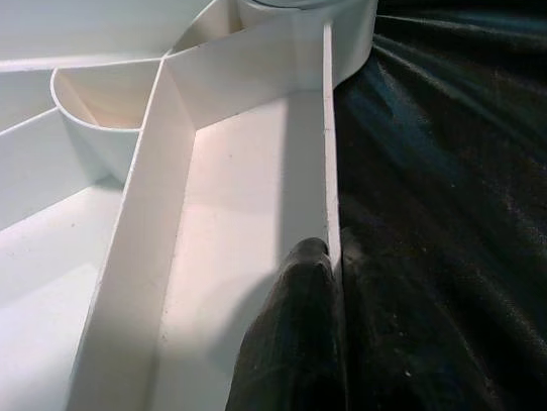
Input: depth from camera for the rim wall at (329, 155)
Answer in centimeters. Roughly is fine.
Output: 11 cm
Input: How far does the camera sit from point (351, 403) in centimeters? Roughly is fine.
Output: 6 cm
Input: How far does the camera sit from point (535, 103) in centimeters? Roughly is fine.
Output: 15 cm
